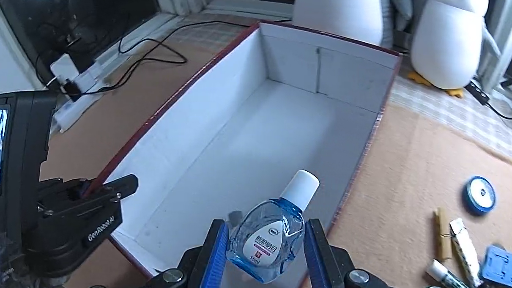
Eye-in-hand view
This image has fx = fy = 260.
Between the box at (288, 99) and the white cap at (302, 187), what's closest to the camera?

white cap

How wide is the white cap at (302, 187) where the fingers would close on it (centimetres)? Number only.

1.4

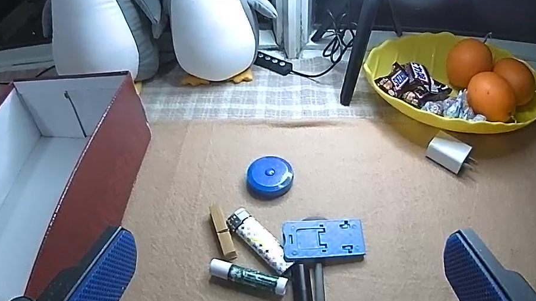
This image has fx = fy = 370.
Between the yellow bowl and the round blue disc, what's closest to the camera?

round blue disc

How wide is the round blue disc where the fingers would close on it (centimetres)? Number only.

5.0

